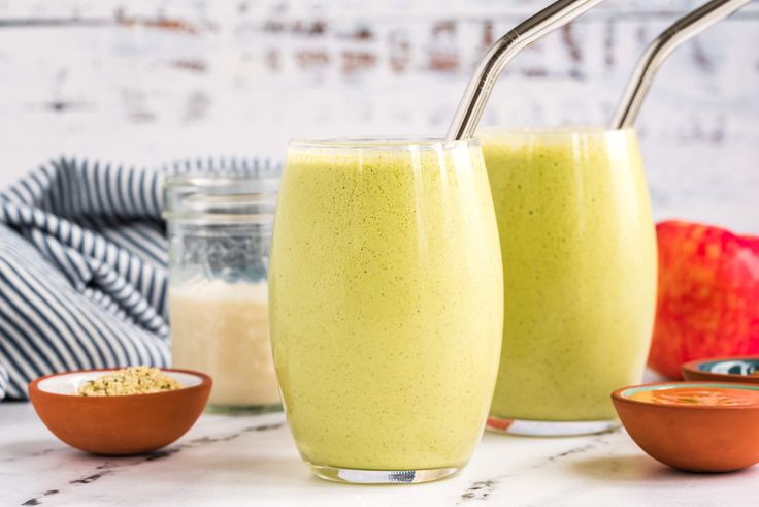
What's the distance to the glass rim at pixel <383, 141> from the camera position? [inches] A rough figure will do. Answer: The glass rim at pixel <383, 141> sits about 26 inches away.
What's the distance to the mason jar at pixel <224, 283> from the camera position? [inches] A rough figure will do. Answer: The mason jar at pixel <224, 283> sits about 31 inches away.
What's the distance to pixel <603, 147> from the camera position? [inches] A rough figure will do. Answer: Pixel <603, 147> sits about 28 inches away.
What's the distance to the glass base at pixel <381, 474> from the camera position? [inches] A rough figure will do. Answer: The glass base at pixel <381, 474> sits about 25 inches away.
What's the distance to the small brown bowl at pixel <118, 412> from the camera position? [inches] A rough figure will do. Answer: The small brown bowl at pixel <118, 412> sits about 27 inches away.
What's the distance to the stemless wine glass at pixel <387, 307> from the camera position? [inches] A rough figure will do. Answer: The stemless wine glass at pixel <387, 307> sits about 25 inches away.
